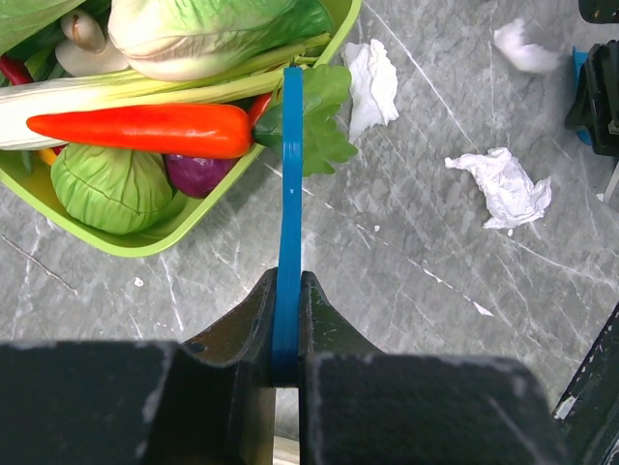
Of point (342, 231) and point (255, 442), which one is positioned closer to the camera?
point (255, 442)

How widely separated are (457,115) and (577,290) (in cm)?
22.4

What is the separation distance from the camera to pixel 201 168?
13.30 inches

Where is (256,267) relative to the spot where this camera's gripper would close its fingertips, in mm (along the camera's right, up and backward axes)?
(-48, -17, -249)

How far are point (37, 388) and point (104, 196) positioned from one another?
0.316m

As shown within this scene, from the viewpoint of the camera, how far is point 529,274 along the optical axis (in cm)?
39.7

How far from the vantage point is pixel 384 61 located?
39.8cm

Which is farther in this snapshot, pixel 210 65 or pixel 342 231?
pixel 342 231

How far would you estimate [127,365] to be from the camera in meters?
0.034

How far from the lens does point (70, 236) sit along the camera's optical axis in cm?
40.2

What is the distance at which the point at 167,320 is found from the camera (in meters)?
0.394

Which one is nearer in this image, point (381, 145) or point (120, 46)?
point (120, 46)

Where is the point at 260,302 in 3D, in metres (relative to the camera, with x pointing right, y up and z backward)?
(-0.013, -0.018, -0.104)

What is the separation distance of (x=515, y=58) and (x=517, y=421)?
0.487 m

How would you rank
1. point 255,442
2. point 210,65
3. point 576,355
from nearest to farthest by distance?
point 255,442 < point 210,65 < point 576,355

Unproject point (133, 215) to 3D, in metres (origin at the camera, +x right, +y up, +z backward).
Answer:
(-0.153, 0.017, -0.331)

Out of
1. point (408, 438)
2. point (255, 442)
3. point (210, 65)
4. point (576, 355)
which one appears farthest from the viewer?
point (576, 355)

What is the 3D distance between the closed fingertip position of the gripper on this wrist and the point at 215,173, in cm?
22.0

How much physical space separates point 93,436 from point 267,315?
6.6 cm

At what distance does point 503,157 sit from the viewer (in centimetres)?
37.3

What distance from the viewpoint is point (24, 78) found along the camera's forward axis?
1.146 feet

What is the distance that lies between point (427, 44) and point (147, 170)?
0.328 m

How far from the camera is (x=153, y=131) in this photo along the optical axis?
0.300 metres

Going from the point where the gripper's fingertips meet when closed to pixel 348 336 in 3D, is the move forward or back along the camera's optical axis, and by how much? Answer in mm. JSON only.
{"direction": "back", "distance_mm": 66}

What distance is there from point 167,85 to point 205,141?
0.245 ft

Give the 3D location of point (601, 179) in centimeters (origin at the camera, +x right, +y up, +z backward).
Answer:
(31.7, 6.0, -40.5)

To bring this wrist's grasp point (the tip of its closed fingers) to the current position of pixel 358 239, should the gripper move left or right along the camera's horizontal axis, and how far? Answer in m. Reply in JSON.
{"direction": "right", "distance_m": 0.059}
